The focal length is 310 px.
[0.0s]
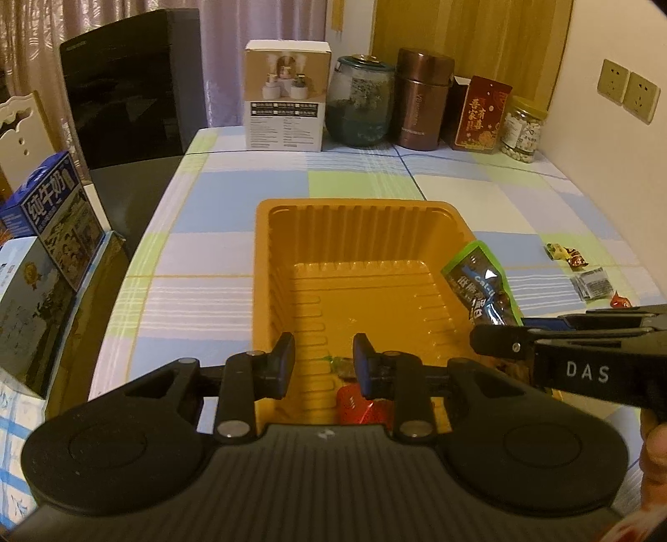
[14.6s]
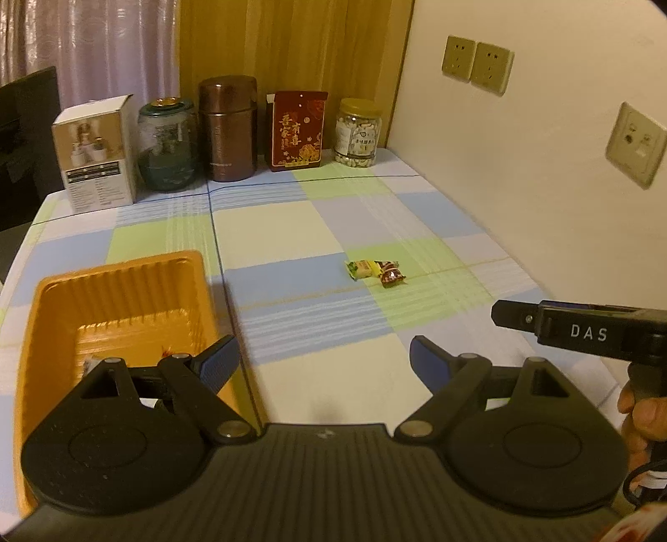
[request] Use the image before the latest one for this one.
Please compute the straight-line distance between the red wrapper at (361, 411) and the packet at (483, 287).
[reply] Approx. 11.4 cm.
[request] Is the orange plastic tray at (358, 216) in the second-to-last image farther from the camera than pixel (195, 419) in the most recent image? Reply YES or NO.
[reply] YES.
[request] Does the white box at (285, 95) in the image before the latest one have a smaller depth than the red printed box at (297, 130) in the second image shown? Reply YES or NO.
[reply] YES.
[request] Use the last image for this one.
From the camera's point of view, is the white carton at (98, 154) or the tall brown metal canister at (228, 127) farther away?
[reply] The tall brown metal canister.
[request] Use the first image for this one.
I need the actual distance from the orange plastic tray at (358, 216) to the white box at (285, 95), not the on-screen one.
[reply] Approx. 27.2 cm.
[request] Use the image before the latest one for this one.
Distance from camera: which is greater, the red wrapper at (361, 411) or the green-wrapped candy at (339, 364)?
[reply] The green-wrapped candy.
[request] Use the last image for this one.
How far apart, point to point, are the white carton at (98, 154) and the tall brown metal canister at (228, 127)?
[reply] Approx. 24.1 cm.
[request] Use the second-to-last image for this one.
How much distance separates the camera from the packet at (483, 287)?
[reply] Approx. 18.2 cm.
